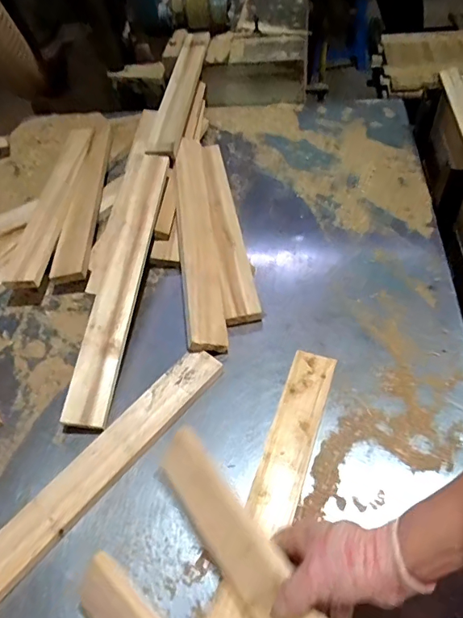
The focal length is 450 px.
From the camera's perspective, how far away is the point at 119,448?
1.998 feet

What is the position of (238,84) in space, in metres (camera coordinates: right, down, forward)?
(0.018, -0.595, 1.202)

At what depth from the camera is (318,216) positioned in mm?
910

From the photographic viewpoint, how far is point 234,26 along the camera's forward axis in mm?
1338

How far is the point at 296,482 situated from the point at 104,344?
340 mm

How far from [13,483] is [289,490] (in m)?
0.371

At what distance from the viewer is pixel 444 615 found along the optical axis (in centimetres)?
49.3

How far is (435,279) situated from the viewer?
0.764 metres

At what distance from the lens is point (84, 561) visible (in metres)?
0.535

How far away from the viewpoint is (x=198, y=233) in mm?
841

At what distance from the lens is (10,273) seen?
799 mm

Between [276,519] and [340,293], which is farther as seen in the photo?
[340,293]

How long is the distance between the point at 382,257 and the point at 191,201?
14.67 inches

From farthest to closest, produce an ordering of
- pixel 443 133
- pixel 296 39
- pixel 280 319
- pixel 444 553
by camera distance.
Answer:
1. pixel 296 39
2. pixel 443 133
3. pixel 280 319
4. pixel 444 553

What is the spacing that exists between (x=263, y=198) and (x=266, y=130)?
0.916 ft

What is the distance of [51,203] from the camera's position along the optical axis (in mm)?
918

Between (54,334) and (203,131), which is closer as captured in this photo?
(54,334)

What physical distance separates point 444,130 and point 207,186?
55.3cm

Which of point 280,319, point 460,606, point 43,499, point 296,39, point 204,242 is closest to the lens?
point 460,606

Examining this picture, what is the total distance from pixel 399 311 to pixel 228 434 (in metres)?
0.340

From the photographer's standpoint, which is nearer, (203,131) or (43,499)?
(43,499)

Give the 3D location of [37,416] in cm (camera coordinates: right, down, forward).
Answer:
(-28.8, 16.0, 67.4)

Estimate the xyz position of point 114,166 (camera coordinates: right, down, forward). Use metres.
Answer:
(-0.288, -0.352, 1.123)
